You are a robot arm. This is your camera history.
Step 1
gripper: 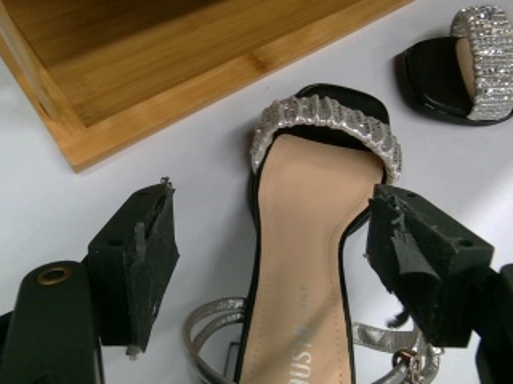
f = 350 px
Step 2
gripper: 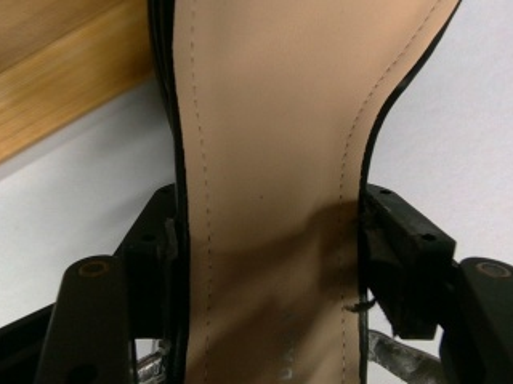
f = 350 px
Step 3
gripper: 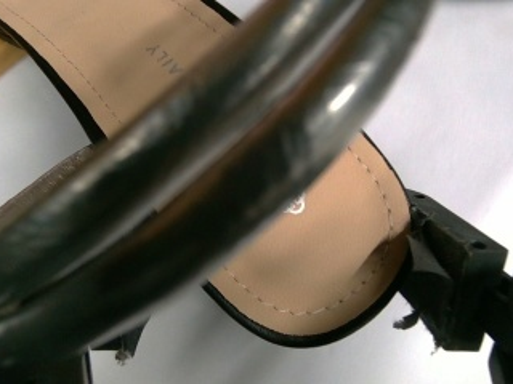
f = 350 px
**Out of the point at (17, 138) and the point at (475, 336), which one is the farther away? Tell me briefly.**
I'd go with the point at (17, 138).

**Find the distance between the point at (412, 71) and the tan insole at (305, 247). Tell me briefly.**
Close to 11.1 centimeters.

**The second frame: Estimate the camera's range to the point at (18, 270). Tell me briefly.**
The depth is 11.7 centimeters.

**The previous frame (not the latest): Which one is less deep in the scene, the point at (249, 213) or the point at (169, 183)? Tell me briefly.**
The point at (249, 213) is the nearer one.

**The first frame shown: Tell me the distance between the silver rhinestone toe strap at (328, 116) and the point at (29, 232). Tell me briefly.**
My estimate is 18.4 centimeters.

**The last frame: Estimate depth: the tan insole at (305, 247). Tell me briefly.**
Somewhere near 8.0 centimeters.

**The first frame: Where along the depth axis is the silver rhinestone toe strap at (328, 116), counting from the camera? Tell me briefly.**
It's about 20.5 centimeters away.

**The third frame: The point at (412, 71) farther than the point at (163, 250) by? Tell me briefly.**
By about 9.1 centimeters.

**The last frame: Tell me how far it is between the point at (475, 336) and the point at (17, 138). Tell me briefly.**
That's roughly 15.0 centimeters.

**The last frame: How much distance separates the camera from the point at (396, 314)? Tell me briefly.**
Roughly 13.0 centimeters from the viewpoint.

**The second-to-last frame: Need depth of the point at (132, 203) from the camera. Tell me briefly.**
Maybe 11.8 centimeters.

